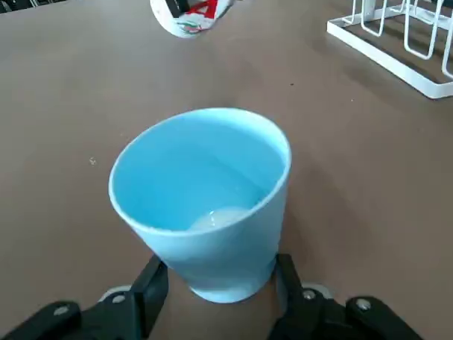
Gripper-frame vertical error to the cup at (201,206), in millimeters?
27 mm up
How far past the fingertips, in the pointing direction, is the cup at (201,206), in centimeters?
~1.9 cm
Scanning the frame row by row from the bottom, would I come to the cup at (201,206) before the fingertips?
no
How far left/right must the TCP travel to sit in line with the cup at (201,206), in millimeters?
14 mm to the left
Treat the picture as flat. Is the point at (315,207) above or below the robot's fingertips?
above
